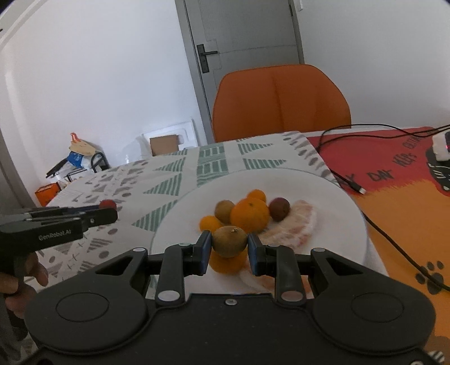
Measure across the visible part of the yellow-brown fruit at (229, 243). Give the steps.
Actual span: about 2.1 cm
Edge pixels: (229, 225), (229, 257)
Apparent span = 257 - 225 = 32 px
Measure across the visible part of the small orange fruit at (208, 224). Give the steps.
Actual span: about 2.3 cm
Edge pixels: (200, 230), (217, 218)
Apparent span = sqrt((217 - 200)^2 + (230 - 218)^2) = 21 px
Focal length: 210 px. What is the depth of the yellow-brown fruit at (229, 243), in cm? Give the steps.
Depth = focal length * actual span / apparent span = 210 * 2.1 / 32 = 13.8 cm
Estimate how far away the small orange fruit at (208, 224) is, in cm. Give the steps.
Depth = focal length * actual span / apparent span = 210 * 2.3 / 21 = 23.0 cm
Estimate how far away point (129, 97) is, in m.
1.48
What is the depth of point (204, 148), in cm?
47.9
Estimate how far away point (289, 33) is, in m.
1.25
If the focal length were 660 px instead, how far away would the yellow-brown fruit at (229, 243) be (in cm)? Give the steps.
Depth = focal length * actual span / apparent span = 660 * 2.1 / 32 = 43.3 cm
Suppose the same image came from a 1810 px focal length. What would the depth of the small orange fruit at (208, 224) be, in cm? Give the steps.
Depth = focal length * actual span / apparent span = 1810 * 2.3 / 21 = 198.2 cm
